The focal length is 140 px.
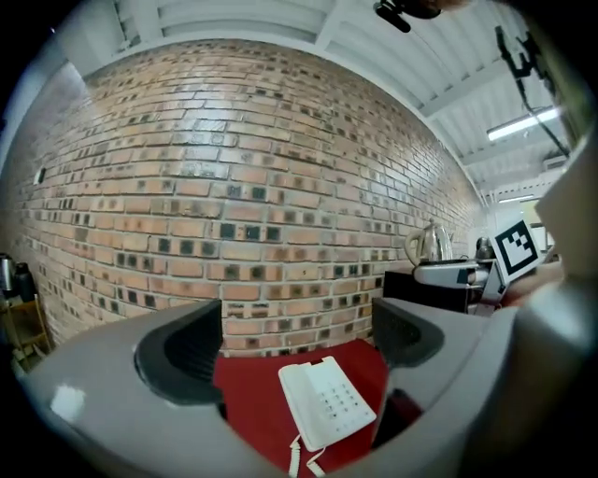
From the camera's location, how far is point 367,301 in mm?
523

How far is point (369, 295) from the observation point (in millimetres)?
526

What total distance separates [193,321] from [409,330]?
4.70 inches

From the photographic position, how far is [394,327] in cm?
7.0

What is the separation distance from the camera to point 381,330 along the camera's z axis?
0.274 feet

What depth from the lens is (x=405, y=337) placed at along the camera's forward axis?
5.9 centimetres

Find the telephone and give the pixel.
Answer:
(327, 404)

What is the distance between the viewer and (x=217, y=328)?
0.084m

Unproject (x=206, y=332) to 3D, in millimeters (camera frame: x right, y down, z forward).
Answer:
(-61, 61, 72)

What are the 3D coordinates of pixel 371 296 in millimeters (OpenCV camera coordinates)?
(295, 243, 529)

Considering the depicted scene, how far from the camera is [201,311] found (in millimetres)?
73

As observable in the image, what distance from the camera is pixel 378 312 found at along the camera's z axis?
0.295ft
